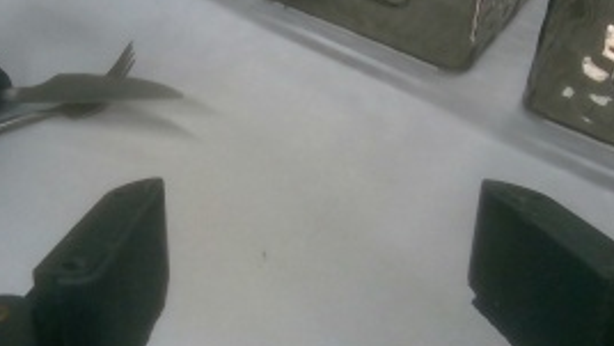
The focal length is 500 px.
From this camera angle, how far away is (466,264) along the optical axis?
0.692 feet

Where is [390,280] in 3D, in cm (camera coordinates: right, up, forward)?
(3.5, -4.5, 21.1)

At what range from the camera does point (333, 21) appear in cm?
30.2

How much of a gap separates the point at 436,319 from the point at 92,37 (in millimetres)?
288

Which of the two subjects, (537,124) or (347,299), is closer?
(347,299)

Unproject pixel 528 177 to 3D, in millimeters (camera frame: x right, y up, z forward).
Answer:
(99, -2, 230)

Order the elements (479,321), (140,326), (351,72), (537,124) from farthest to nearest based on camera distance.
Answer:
(351,72) > (537,124) > (479,321) > (140,326)

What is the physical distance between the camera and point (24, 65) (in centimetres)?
33.1

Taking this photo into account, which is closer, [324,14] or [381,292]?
[381,292]

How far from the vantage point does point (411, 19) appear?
0.853ft

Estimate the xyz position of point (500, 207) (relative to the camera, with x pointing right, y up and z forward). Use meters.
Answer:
(0.035, -0.006, 0.093)

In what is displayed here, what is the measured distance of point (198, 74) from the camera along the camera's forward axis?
11.82 inches

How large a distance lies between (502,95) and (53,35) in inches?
11.80

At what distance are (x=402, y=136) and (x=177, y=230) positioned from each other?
0.395ft

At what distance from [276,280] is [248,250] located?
0.066ft

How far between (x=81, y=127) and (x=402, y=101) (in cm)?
18.6

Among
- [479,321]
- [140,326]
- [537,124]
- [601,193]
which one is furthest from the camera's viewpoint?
[537,124]

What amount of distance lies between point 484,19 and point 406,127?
6.4 centimetres

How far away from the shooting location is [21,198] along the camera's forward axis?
264mm

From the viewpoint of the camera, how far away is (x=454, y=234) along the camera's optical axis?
8.63 inches

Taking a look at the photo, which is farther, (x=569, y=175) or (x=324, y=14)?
(x=324, y=14)

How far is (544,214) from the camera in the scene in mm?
87

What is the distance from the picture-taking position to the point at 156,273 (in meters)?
0.088
